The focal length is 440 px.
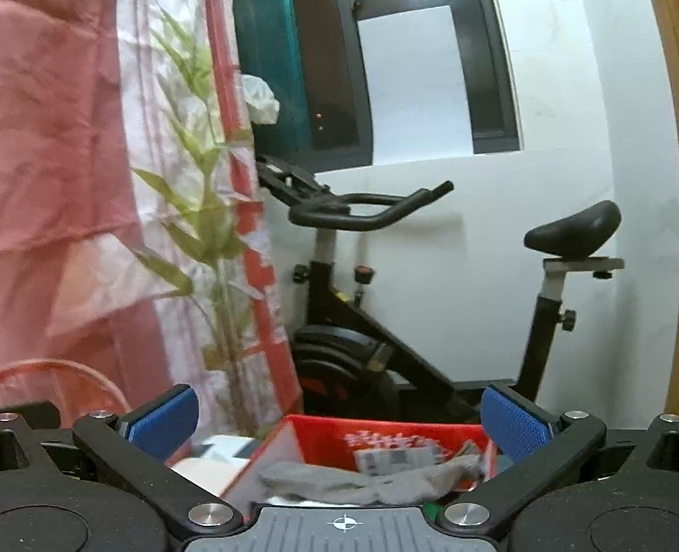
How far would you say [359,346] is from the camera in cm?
111.2

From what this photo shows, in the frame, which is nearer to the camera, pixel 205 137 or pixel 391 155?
pixel 205 137

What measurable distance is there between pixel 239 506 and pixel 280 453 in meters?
0.126

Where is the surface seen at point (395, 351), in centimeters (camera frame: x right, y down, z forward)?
(14.4, 19.3, 110.5)

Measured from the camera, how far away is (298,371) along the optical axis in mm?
1190

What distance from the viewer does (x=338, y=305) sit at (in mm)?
1122

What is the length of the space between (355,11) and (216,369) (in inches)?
49.14

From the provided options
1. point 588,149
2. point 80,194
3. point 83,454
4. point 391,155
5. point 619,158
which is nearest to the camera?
point 83,454

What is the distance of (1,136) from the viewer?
0.411 m

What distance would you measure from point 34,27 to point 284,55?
1200mm

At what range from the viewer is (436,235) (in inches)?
49.77

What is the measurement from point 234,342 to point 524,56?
3.523 ft

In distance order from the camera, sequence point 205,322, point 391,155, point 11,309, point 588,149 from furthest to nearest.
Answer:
1. point 391,155
2. point 588,149
3. point 205,322
4. point 11,309

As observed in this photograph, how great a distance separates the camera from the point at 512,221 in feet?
3.855

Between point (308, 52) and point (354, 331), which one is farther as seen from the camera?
point (308, 52)

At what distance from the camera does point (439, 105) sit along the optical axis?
1.300m

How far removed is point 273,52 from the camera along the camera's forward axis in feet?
4.966

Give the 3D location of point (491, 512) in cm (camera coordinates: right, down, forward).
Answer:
(2.5, 3.8, 6.0)

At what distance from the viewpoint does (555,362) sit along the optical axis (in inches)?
48.01

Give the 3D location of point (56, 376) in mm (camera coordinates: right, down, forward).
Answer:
(-385, 135, 492)

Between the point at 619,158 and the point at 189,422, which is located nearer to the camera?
the point at 189,422

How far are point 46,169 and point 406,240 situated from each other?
101.5 centimetres

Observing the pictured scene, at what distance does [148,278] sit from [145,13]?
1.623 feet
